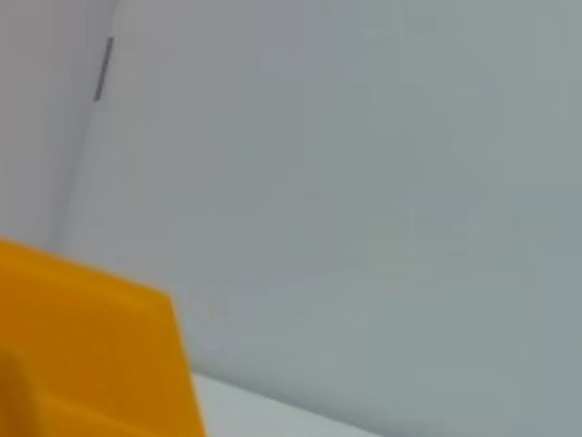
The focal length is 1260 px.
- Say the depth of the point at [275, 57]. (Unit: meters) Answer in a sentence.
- The distance from the camera to the point at [275, 57] is 0.850 meters.
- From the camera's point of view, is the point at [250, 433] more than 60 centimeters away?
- Yes.
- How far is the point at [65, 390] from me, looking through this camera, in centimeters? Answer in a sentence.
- Relative to the camera, the point at [65, 390] sits at a depth of 55.6 centimeters.
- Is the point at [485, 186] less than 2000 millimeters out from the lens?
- Yes.
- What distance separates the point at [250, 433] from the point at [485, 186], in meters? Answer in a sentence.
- The segment joining the point at [250, 433] and the point at [485, 186] has a length of 0.220 meters.
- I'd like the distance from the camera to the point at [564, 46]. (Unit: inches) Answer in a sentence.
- The z-distance from the camera to the point at [564, 46] is 31.4 inches.
